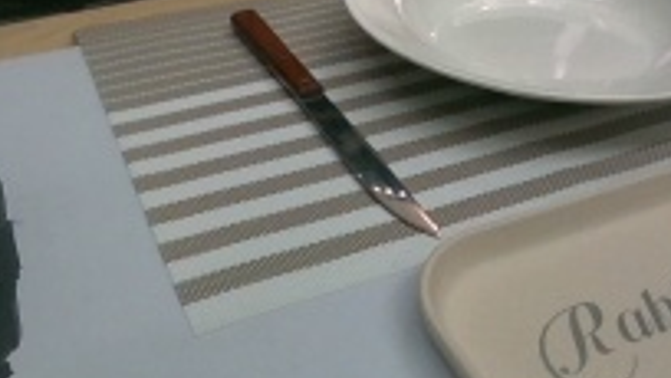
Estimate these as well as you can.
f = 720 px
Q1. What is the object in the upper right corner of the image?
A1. A white dish with a wide rim.

Q2. Give me the depth of the cream tray at (656, 333). In meters, please.
A2. Approximately 0.234 m

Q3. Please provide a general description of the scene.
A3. A knife with a reddish-brown handle lies on a striped placemat in grey-brown and white. A white dish stands in the upper right, and a cream tray bearing dark decorative lettering occupies the lower right. The placemat rests on a pale surface, and a dark object is partly visible at the left edge.

Q4. Which has the larger distance to the camera, the point at (488, 162) or the point at (629, 4)?
A4. The point at (629, 4)

